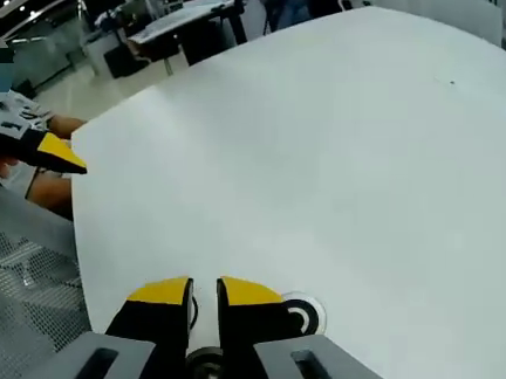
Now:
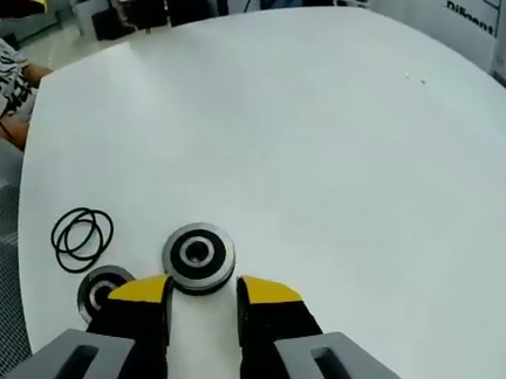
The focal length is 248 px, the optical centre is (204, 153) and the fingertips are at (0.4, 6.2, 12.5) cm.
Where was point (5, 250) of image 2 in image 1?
[73, 325]
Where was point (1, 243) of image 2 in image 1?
[65, 313]
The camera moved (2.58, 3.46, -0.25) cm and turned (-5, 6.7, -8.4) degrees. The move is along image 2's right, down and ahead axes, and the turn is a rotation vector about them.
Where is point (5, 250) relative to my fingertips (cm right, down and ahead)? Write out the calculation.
Same point in image 1: (73, 325)
Lens distortion: too large to triangulate
Estimated depth ≈ 16.3 cm
Right of the camera ≈ -18.7 cm
Down from the camera ≈ 9.1 cm
From the fingertips = (right, down, depth) − fingertips = (-18.7, 9.1, 16.3) − (0.4, 6.2, 12.5) = (-19.1, 2.9, 3.8) cm
Would the fingertips close on that exact spot? no
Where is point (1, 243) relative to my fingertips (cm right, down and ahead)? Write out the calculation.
Same point in image 1: (65, 313)
Lens distortion: too large to triangulate
Estimated depth ≈ 16.7 cm
Right of the camera ≈ -19.5 cm
Down from the camera ≈ 8.7 cm
From the fingertips = (right, down, depth) − fingertips = (-19.5, 8.7, 16.7) − (0.4, 6.2, 12.5) = (-19.9, 2.5, 4.2) cm
Would the fingertips close on that exact spot? no
